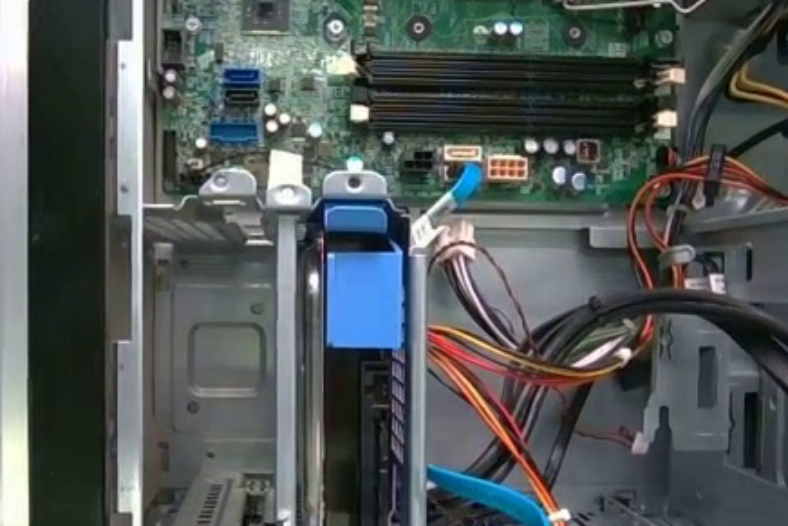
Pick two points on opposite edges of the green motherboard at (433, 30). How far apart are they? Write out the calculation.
True size ≈ 24.1 cm
Opposite edges: (163, 30), (675, 30)
Size in the image = 675 - 163 = 512 px
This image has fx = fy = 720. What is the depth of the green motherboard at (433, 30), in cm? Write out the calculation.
Depth = focal length · true size / size in the image = 720 · 24.1 / 512 = 33.9 cm
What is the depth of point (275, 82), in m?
0.330
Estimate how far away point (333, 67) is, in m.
0.333
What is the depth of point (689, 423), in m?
0.302
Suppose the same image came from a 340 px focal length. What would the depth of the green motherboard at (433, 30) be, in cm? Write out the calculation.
Depth = focal length · true size / size in the image = 340 · 24.1 / 512 = 16.0 cm
